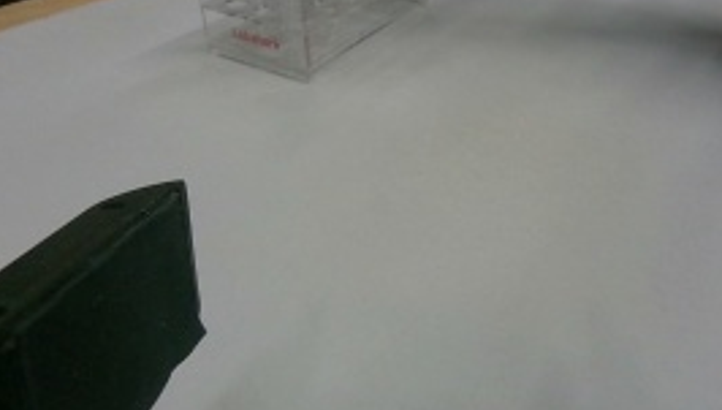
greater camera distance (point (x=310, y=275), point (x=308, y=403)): point (x=310, y=275)
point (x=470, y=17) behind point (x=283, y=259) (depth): 7.5 inches
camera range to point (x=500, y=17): 17.1 inches
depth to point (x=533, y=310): 8.6 inches
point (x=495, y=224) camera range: 10.1 inches
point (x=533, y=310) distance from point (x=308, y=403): 3.5 inches
